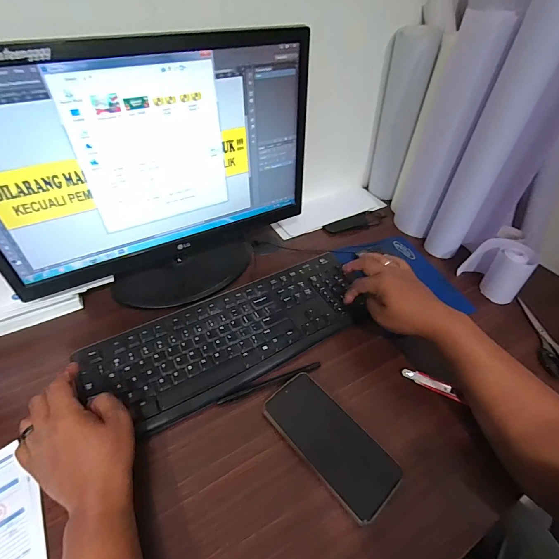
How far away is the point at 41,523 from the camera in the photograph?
0.332 meters

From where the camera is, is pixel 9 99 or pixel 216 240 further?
pixel 216 240

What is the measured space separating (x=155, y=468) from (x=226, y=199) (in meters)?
0.365

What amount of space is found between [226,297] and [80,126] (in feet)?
0.950

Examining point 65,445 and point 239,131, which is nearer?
point 65,445

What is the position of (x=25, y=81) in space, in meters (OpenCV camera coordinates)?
(-0.244, -0.190, 0.316)

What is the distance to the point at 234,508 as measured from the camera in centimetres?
34.6

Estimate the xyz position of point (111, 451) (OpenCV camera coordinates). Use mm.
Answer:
(-162, 165, 317)

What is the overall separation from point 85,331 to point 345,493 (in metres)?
0.434

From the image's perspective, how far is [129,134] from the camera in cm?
38.8

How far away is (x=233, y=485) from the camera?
1.188ft

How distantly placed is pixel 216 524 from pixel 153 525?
0.209 ft

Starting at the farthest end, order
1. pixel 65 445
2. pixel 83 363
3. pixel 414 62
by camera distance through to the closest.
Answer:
1. pixel 414 62
2. pixel 83 363
3. pixel 65 445

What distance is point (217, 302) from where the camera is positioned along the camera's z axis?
51.8 centimetres

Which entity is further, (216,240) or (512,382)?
(216,240)

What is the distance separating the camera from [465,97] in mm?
515

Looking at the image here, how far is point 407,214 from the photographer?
0.693m

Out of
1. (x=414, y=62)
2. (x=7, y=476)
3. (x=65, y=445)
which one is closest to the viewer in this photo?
(x=65, y=445)

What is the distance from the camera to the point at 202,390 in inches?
16.74

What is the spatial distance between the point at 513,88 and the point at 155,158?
50.0 centimetres

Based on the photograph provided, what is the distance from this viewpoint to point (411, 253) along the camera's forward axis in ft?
2.108

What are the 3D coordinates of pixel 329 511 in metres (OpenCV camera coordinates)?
(0.052, 0.243, 0.344)

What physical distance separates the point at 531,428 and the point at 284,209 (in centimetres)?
45.3
